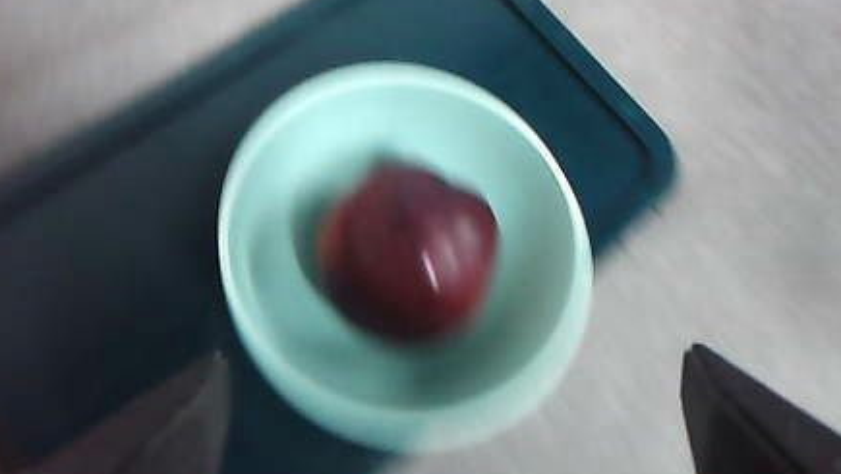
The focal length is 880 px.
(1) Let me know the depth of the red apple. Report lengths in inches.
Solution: 11.1 in
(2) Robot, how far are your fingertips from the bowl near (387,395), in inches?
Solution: 7.3 in
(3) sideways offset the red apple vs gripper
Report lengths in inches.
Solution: 0.7 in to the left
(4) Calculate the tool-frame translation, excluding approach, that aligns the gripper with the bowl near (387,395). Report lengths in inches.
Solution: 1.0 in to the left, 4.3 in down
